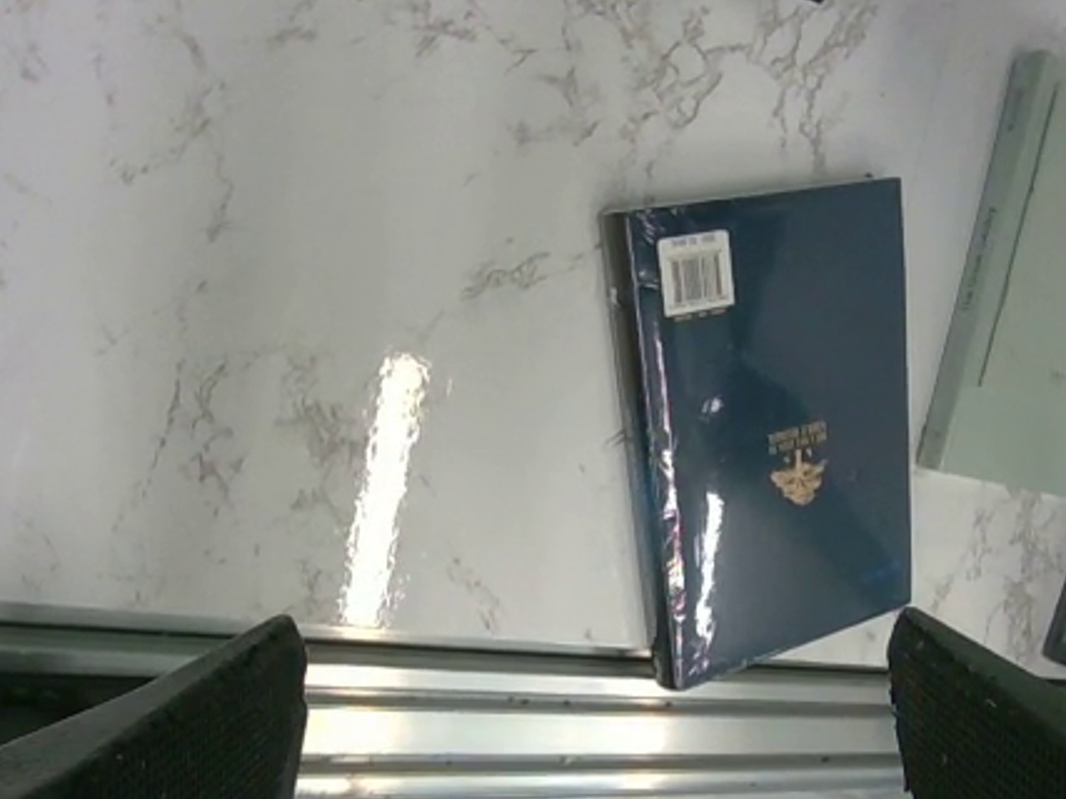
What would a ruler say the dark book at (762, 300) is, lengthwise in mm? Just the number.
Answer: 212
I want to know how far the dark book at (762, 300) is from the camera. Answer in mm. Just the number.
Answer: 431
